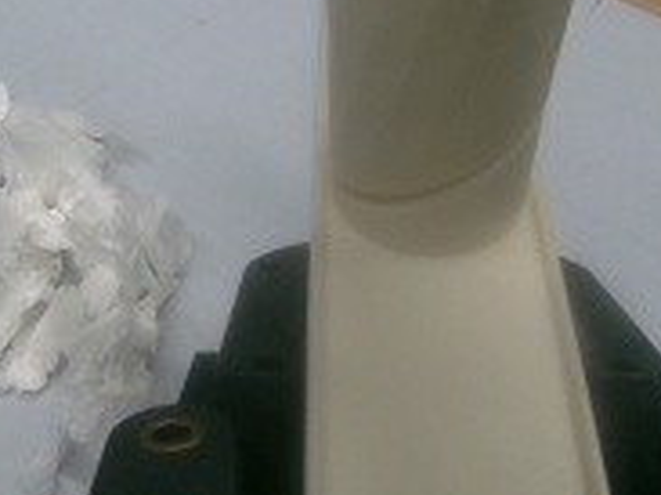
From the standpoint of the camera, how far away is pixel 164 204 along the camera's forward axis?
9.60 inches

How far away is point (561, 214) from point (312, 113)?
9.4cm

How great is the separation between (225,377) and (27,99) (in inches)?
8.54

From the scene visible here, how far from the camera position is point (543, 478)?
73mm

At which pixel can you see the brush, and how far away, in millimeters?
[449, 399], 79 millimeters

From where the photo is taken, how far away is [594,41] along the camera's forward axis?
1.125ft

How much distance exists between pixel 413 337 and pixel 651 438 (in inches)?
1.02

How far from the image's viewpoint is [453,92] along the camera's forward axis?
0.279 ft

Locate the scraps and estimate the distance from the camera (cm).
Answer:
[23, 265], 22.0 cm

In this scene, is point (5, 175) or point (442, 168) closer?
point (442, 168)

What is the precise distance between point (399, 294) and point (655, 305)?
0.595ft

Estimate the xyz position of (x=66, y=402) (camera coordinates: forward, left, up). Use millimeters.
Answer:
(194, 66, -39)

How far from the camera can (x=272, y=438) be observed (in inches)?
3.15

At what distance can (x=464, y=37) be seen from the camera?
0.263 feet

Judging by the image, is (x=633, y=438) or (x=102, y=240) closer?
(x=633, y=438)

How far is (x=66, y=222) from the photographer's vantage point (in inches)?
9.18

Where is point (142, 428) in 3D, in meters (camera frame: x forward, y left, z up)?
(0.074, 0.018, -0.017)

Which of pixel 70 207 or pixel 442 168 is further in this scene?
pixel 70 207

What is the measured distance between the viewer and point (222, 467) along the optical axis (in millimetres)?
68
